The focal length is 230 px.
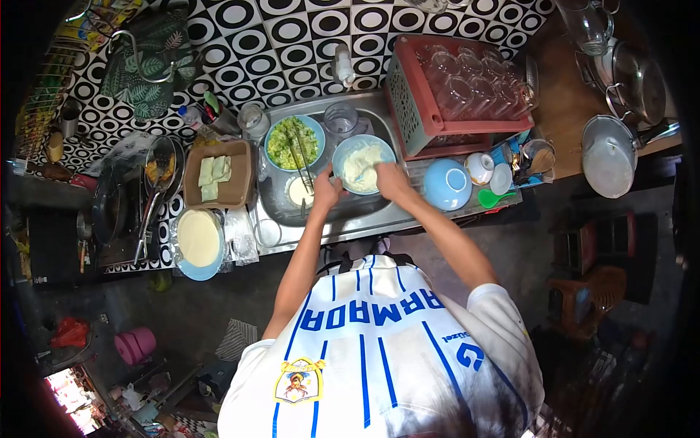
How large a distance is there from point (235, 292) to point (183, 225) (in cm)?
135.3

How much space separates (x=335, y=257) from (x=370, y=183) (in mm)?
945

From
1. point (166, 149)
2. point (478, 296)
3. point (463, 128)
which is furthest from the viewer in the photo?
point (166, 149)

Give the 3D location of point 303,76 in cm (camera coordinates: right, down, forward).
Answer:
(-14.0, -42.2, 59.7)

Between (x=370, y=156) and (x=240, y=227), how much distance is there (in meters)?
0.467

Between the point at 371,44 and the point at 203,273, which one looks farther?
the point at 203,273

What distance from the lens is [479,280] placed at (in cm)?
37.5

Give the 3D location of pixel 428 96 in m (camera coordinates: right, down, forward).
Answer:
(0.179, -0.259, 0.434)

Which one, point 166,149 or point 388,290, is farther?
point 166,149

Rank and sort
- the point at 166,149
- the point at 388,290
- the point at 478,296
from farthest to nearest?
1. the point at 166,149
2. the point at 388,290
3. the point at 478,296

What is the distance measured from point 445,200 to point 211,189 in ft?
2.694

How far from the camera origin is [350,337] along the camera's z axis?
0.908ft

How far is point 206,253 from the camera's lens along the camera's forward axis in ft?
2.227

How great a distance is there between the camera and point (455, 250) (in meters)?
0.407

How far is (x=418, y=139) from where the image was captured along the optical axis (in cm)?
54.9

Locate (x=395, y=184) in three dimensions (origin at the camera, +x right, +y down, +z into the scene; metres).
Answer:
(0.110, -0.064, 0.516)

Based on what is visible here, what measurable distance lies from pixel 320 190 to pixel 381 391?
44.9 centimetres

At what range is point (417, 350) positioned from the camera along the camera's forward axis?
22.6 centimetres

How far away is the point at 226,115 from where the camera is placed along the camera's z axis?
0.602 m

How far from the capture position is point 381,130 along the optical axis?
752 millimetres

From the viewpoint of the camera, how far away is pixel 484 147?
697mm

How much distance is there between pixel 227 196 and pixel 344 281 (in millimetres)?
542

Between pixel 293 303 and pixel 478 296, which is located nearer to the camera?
pixel 478 296
